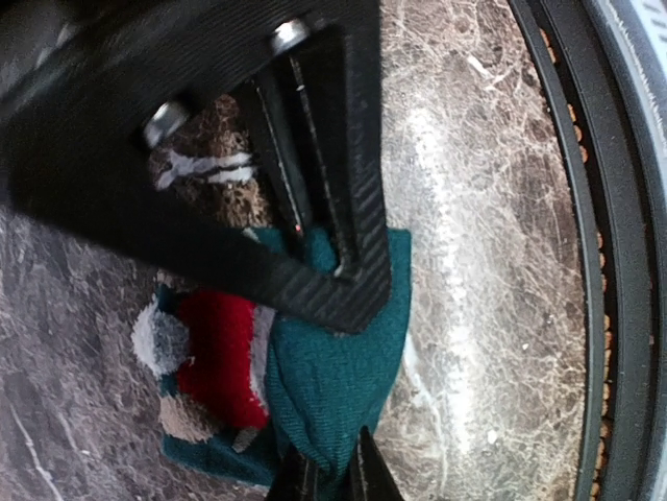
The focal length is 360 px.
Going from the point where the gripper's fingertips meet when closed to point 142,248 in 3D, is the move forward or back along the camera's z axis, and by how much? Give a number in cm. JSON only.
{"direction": "back", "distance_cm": 4.7}

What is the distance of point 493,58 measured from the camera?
4.36 inches

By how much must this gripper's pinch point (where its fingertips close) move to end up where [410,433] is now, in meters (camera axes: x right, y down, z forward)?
(0.026, 0.008, 0.015)

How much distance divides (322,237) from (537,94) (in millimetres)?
103

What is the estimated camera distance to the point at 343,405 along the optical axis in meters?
0.075

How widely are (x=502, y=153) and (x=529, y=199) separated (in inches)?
0.72

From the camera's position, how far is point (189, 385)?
9.6cm

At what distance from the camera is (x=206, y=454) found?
9.7 centimetres

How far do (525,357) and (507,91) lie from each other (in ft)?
0.311

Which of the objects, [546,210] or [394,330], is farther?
[546,210]

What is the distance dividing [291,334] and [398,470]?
7.1cm

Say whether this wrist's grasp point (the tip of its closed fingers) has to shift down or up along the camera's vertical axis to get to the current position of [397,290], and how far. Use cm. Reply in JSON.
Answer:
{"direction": "up", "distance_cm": 4.2}

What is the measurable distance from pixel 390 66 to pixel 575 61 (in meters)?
0.085

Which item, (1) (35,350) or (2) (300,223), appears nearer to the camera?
(2) (300,223)

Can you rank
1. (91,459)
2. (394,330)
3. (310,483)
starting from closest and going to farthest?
(310,483) → (394,330) → (91,459)

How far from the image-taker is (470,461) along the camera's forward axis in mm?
104

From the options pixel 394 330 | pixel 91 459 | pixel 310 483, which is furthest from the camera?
pixel 91 459

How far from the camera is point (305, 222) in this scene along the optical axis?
3.14 inches

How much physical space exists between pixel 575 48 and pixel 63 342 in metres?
0.242

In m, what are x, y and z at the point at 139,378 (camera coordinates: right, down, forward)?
(-0.065, 0.044, 0.108)

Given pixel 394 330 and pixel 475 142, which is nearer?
pixel 394 330

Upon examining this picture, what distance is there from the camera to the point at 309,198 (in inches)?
3.07

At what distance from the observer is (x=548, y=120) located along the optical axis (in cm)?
10.9

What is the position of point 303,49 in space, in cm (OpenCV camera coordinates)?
(-0.4, -3.3, 5.3)

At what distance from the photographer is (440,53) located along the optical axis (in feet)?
0.365

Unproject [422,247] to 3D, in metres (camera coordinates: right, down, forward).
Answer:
(0.030, -0.001, 0.108)

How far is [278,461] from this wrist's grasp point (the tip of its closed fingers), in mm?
20
